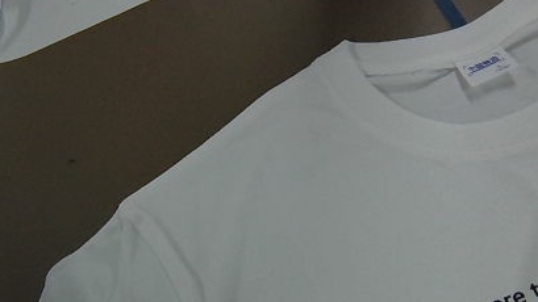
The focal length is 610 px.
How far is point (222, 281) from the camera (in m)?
0.356
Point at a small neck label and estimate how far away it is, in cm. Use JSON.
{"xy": [480, 70], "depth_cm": 37.5}
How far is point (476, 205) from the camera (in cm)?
34.1
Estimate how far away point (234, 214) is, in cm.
37.3
